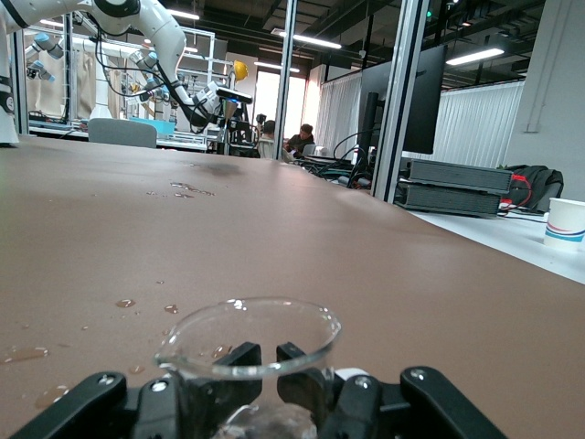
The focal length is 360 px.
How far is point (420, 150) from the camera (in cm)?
112.9
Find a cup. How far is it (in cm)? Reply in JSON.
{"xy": [257, 354], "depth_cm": 13.7}
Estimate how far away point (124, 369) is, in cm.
17.6
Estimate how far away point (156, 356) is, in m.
0.174
